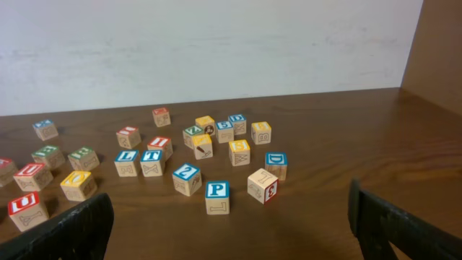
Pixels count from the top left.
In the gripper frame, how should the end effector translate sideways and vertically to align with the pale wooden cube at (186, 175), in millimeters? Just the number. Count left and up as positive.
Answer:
60, -123
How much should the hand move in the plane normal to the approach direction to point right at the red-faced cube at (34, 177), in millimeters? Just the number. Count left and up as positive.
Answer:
285, -133
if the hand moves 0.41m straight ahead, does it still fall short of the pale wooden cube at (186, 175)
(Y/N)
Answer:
N.
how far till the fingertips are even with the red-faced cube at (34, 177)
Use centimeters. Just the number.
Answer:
20.4
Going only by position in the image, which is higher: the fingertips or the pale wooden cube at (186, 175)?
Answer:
The pale wooden cube at (186, 175).
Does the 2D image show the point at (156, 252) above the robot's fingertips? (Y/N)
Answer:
N.
